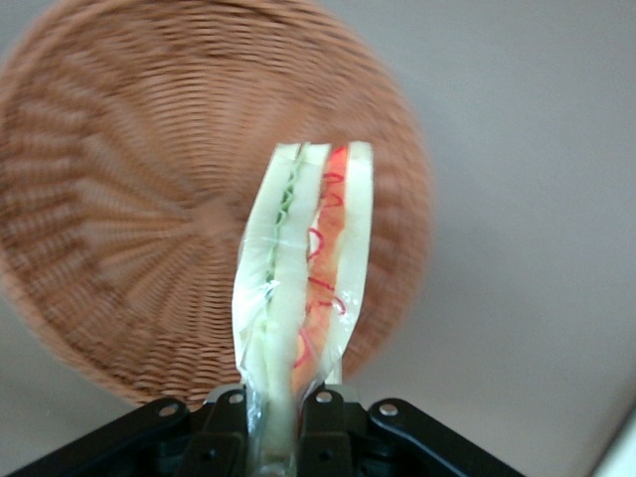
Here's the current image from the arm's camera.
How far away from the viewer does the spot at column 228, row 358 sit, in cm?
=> 30.6 centimetres, roughly.
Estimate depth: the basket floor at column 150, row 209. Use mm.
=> That's 291 millimetres.
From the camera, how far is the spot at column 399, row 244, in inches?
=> I'd say 10.2 inches.
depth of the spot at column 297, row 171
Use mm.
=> Roughly 155 millimetres from the viewpoint.
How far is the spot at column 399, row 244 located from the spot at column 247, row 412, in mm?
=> About 172 millimetres.
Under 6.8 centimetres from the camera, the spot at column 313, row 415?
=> Nope.
